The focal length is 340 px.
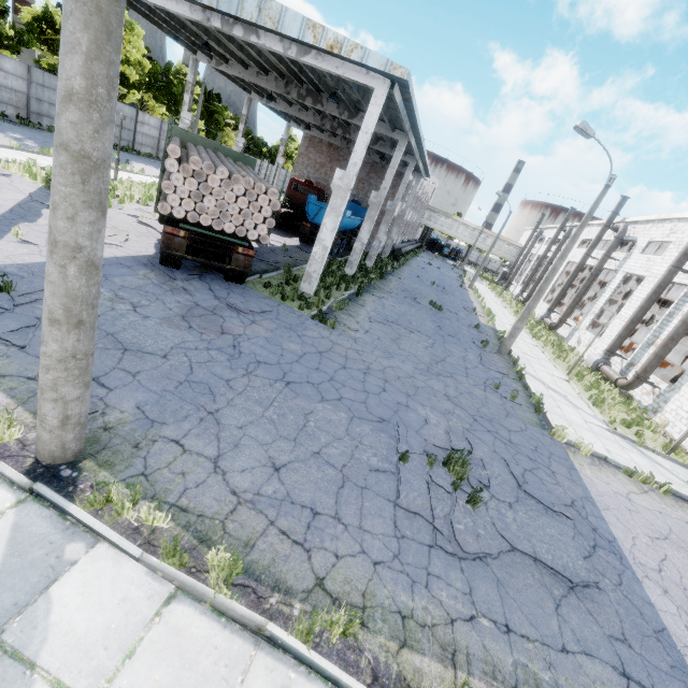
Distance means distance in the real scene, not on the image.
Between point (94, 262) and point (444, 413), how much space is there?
8.49 meters

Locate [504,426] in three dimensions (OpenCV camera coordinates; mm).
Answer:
(4792, 2452, 10258)

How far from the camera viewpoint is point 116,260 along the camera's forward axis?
10.2 metres

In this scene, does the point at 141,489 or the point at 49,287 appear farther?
the point at 141,489

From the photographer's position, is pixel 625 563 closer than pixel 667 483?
Yes

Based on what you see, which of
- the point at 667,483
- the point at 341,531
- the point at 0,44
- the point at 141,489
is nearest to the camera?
the point at 141,489

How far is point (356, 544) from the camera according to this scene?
488 cm

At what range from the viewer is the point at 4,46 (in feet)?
79.0

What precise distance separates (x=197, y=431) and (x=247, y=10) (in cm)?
1417

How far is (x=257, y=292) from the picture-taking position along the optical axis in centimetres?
1230

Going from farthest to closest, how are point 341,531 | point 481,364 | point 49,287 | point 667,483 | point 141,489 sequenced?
point 481,364, point 667,483, point 341,531, point 141,489, point 49,287

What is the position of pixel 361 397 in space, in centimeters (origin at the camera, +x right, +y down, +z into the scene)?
(44, 133, 859)

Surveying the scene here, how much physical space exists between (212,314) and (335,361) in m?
3.66

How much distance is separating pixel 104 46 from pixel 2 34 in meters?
35.7

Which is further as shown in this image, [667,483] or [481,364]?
[481,364]

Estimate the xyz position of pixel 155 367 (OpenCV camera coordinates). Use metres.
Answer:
(-3.63, 0.45, 6.62)

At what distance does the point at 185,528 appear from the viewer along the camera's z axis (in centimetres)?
419

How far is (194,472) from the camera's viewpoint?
492 centimetres

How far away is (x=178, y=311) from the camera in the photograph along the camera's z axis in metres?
8.93

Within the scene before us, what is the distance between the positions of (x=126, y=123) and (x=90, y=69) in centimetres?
3831

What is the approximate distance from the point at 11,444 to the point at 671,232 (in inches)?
1349

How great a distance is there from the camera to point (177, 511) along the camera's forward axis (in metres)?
4.34

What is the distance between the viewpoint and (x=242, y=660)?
3.31m
